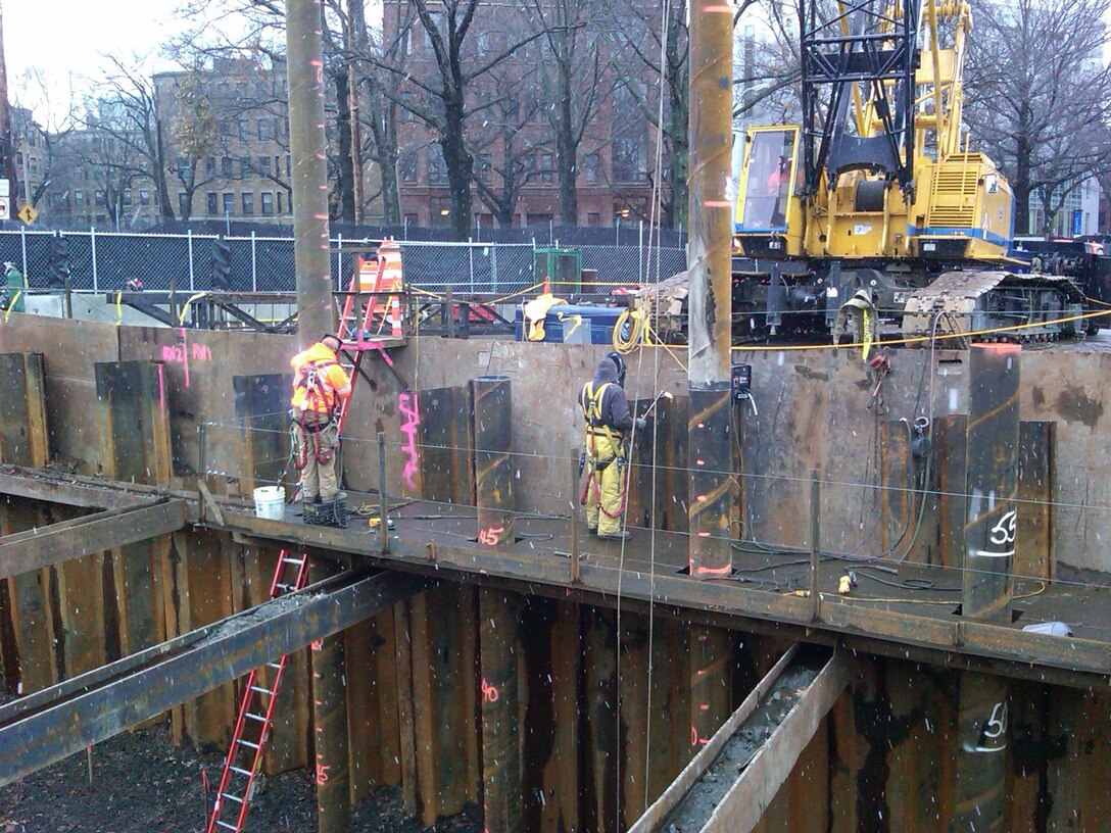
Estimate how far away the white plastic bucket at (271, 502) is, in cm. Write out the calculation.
Opposite edges: (269, 485), (269, 519)
Physical size: about 31.1 cm
Size in pixels = 519 - 485 = 34 px
Focal length: about 1030 px
Depth = focal length * physical size / size in pixels = 1030 * 31.1 / 34 = 942.1 cm
